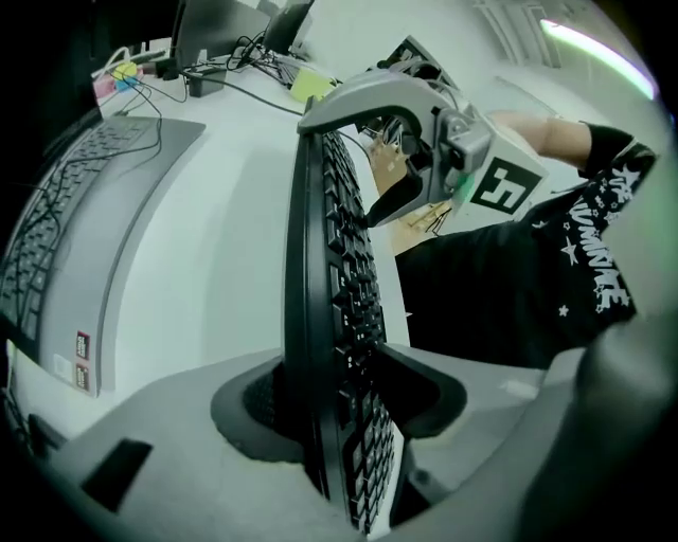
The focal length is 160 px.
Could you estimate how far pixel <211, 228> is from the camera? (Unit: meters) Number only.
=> 0.121
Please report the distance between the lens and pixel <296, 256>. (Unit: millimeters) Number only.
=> 82
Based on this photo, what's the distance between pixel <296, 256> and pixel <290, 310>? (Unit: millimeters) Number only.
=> 28
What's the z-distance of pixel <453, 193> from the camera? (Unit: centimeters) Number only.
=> 13.4
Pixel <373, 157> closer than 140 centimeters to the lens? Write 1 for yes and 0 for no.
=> 0
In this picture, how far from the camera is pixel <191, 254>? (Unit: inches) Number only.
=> 4.2
